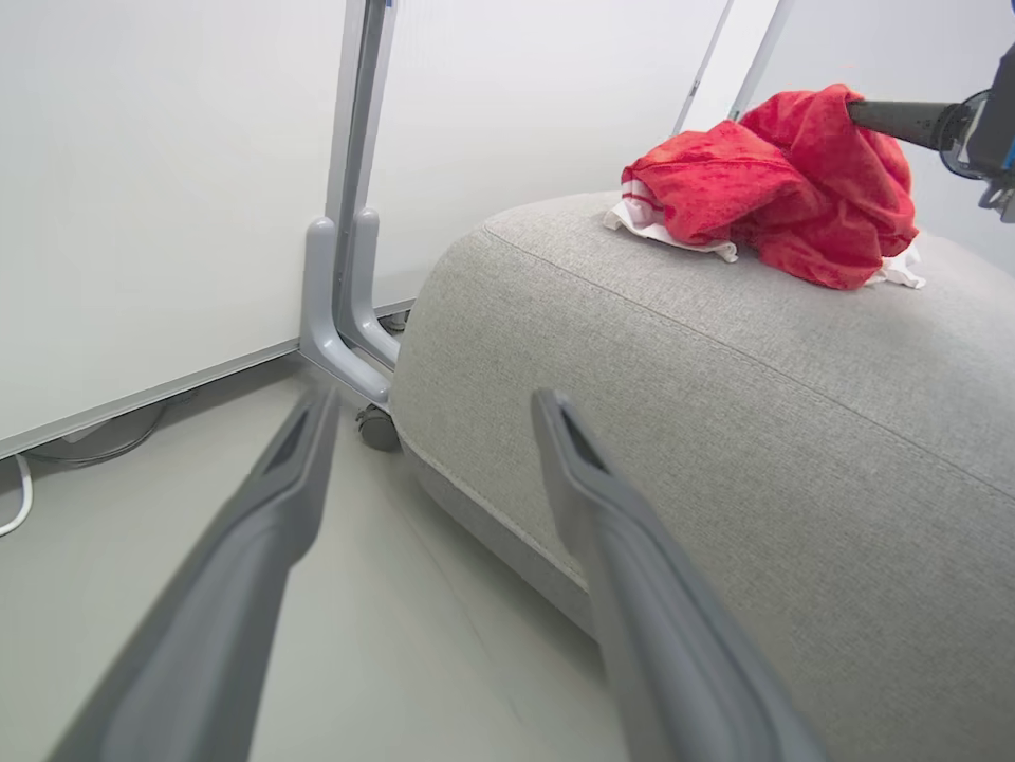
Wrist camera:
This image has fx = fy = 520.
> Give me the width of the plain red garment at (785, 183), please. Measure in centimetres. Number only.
15.7
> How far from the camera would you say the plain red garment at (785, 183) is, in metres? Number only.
0.338
